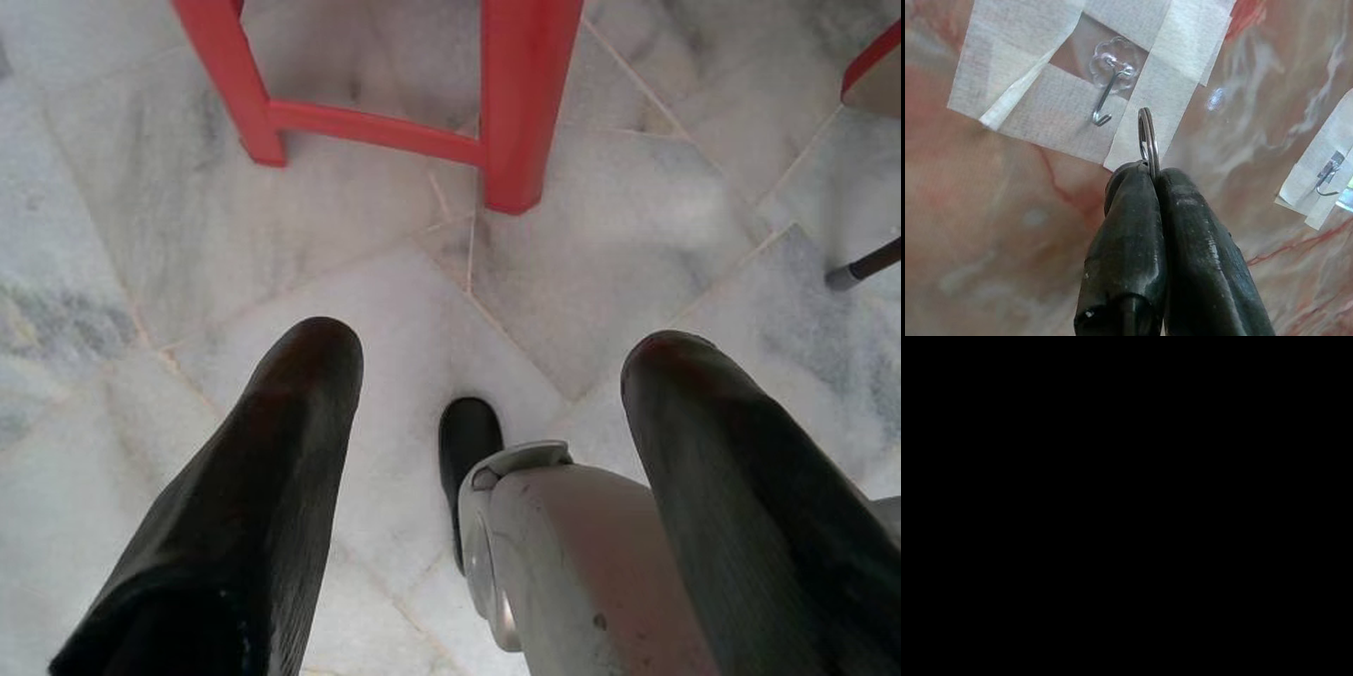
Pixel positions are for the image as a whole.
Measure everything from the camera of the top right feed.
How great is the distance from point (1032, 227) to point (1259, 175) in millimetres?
159

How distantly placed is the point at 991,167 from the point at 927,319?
0.090 metres

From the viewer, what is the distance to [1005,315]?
16.2 centimetres

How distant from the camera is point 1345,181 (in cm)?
24.7

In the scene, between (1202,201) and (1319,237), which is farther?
(1319,237)

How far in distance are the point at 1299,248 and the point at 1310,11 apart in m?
0.219

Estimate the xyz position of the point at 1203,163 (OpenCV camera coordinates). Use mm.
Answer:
(47, 2, 175)

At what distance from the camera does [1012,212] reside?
0.443ft

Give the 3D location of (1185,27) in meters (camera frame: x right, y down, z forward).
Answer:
(0.027, -0.061, 0.130)

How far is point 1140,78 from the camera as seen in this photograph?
0.132 metres

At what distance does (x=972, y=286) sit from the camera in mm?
144

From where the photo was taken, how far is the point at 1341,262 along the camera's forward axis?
0.353m

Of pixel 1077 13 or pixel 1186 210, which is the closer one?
pixel 1186 210

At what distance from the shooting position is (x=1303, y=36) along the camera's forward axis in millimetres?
165

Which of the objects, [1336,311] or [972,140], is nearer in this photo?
[972,140]

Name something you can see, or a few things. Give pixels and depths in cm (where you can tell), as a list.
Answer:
- thin metal key ring [1148,137]
- small metal hook [1107,94]: 12.9 cm

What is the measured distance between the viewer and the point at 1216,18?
13.5 cm

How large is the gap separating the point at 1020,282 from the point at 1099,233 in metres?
0.118
